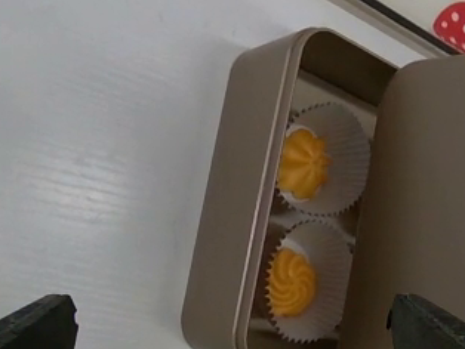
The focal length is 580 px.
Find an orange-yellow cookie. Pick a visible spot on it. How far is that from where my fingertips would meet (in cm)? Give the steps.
Where the fingertips would meet: pixel (231, 305), depth ≈ 14.9 cm
Orange-yellow cookie: pixel (304, 160), depth ≈ 35.6 cm
Forward = object depth - fingertip depth = 35.6 - 14.9 = 20.7 cm
Right of the fingertips ≈ 3.6 cm
Down from the fingertips ≈ -6.6 cm
Distance = √(forward² + right² + down²) = √(20.7² + 3.6² + (-6.6)²) = 22.0 cm
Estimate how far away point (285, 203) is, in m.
0.343
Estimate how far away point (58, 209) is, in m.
0.281
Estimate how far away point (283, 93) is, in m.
0.295
